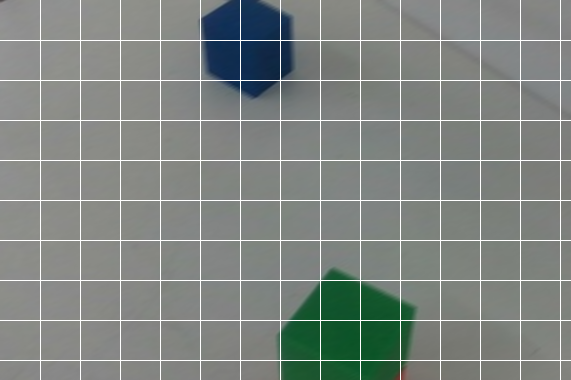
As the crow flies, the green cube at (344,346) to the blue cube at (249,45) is 31.1cm.
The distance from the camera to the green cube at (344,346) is 37.8cm.
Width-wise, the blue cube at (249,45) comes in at 7.9cm.
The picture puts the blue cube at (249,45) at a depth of 59.1cm.
